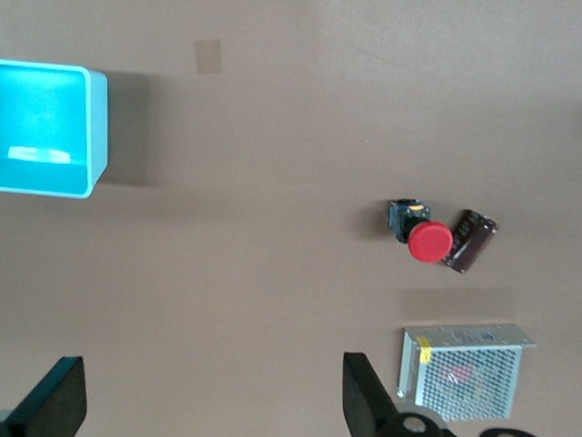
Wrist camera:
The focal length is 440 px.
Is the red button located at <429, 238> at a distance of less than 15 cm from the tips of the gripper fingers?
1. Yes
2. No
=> 2.
